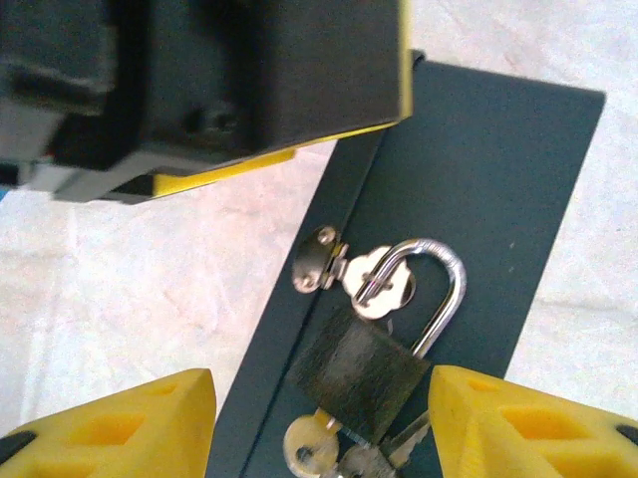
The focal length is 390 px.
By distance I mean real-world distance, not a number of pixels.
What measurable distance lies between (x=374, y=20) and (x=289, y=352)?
0.322 ft

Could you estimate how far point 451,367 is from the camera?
0.086 m

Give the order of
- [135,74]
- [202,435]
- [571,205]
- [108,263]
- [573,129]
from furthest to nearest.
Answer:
[108,263], [571,205], [573,129], [202,435], [135,74]

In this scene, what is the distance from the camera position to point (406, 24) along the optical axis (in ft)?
0.294

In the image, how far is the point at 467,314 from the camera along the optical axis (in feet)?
0.383

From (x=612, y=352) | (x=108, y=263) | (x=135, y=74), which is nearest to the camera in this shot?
(x=135, y=74)

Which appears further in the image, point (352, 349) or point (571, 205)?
point (571, 205)

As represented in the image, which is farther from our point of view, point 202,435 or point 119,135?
point 202,435

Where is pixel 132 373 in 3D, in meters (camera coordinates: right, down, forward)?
(-0.139, 0.102, 0.298)

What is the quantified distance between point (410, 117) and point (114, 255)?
0.944 ft

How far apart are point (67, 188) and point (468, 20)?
0.936 ft

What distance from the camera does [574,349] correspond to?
207 millimetres

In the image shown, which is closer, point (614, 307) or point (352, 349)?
point (352, 349)

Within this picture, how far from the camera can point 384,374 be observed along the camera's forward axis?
0.374 ft

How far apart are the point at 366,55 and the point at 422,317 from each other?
0.252 feet

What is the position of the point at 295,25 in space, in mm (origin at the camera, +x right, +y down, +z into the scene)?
(-3, -38, 69)

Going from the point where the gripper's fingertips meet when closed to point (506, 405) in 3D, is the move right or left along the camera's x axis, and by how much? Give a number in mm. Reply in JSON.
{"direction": "right", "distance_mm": 33}

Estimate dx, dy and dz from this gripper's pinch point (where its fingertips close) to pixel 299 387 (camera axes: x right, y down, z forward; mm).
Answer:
(-6, 11, 29)

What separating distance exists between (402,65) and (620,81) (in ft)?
0.728

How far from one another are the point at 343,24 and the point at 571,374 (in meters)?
0.216

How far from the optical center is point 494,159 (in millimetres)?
123

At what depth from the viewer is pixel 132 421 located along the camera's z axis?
0.230 feet

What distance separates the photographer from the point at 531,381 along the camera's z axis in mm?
210

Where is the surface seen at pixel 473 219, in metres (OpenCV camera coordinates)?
(0.049, -0.006, 0.121)

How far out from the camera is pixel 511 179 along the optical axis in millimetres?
120

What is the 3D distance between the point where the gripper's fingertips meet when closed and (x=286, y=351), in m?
0.038

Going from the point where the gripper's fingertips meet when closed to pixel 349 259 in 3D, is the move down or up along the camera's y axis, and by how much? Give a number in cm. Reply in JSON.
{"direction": "up", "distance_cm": 2.9}
